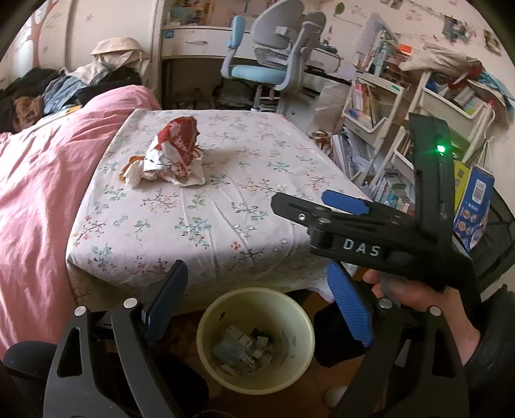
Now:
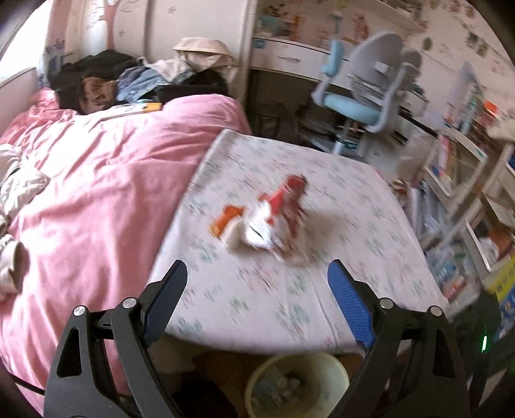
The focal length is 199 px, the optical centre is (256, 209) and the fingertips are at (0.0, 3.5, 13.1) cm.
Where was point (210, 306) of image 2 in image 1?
[118, 231]
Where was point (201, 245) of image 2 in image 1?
[112, 190]
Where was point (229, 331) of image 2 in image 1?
[135, 248]
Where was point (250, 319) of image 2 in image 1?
[152, 234]
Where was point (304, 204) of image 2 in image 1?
[202, 146]
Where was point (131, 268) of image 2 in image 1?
[58, 221]
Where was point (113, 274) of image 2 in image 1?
[44, 230]
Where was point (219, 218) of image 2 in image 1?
[125, 168]
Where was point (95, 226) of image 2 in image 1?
[31, 199]
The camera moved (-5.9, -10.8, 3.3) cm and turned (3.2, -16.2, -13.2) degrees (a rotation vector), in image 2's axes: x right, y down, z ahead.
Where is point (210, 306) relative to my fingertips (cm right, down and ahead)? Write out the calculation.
In image 1: (118, 231)
Lens distortion: too large to triangulate
Estimated depth ≈ 21.2 cm
Right of the camera ≈ -5.4 cm
Down from the camera ≈ 11.6 cm
Offset = (right, down, depth) − fingertips = (-5.4, 11.6, 21.2) − (0.0, 3.5, 13.1) = (-5.4, 8.1, 8.1) cm
Would closing now pinch that exact spot? no
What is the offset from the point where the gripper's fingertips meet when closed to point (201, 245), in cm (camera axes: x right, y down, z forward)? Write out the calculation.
In image 1: (112, 190)
Lens distortion: too large to triangulate
Estimated depth ≈ 27.4 cm
Right of the camera ≈ -7.8 cm
Down from the camera ≈ 5.1 cm
Offset = (right, down, depth) − fingertips = (-7.8, 5.1, 27.4) − (0.0, 3.5, 13.1) = (-7.8, 1.6, 14.3) cm
Would closing now pinch that exact spot? no
